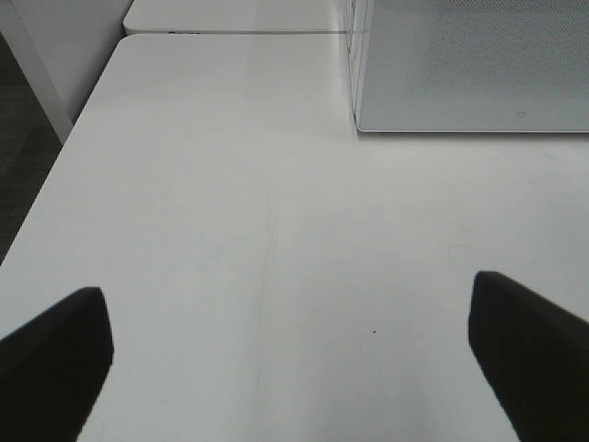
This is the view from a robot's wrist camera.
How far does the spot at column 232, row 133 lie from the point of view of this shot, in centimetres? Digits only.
54.5

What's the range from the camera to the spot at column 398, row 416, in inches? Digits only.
13.0

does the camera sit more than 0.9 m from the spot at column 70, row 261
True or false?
False

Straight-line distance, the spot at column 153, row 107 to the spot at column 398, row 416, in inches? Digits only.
17.8

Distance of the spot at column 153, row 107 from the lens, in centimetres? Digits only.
58.4

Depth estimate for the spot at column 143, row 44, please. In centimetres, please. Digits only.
68.6

